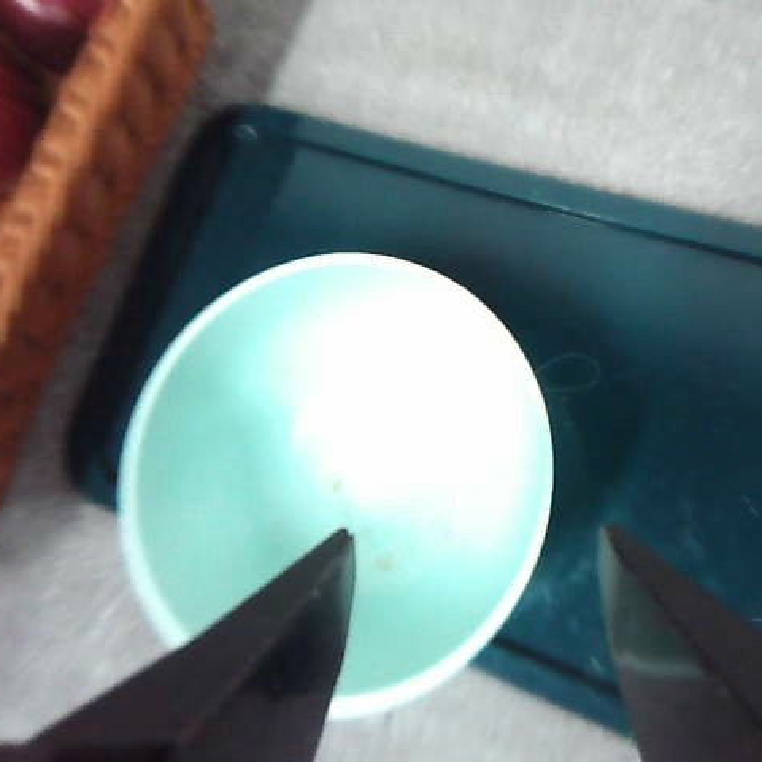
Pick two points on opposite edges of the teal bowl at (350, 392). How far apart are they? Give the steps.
Physical size: about 12.1 cm
Opposite edges: (144, 388), (535, 561)
Size in pixels = sqrt((535 - 144)^2 + (561 - 388)^2) = 428 px
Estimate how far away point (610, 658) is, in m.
0.221
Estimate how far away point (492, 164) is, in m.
0.256
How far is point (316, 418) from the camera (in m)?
0.249
